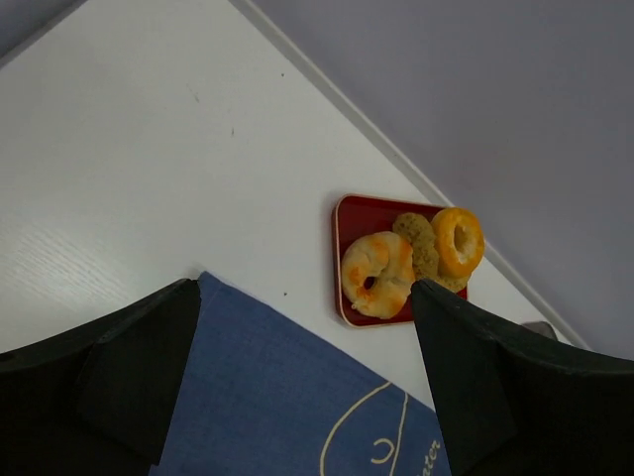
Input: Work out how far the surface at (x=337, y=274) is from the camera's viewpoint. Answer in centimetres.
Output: 46.9 centimetres
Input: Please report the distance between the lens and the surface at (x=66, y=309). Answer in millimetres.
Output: 326 millimetres
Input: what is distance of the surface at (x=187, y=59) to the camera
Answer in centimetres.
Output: 42.3 centimetres
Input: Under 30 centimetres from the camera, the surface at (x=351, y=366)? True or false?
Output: False
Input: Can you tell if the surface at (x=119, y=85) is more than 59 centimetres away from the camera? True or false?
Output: False
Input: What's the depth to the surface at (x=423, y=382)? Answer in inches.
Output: 21.1 inches
